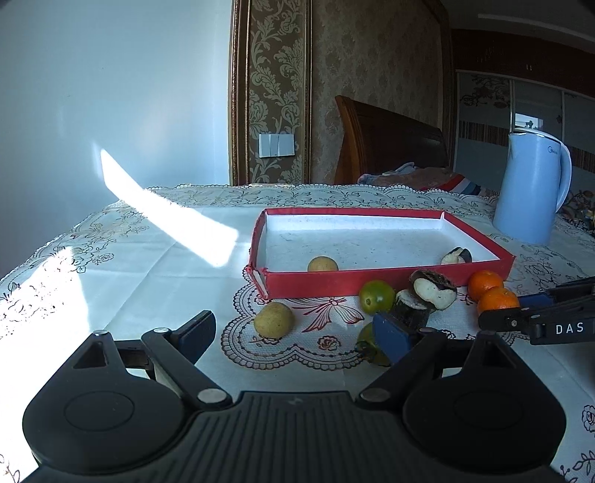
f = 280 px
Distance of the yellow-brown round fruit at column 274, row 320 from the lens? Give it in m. 0.204m
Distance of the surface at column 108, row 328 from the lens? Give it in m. 0.199m
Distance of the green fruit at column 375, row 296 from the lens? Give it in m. 0.231m
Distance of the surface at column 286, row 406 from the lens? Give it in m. 0.056m
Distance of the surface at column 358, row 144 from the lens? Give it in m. 1.273m
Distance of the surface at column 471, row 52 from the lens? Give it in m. 2.395m
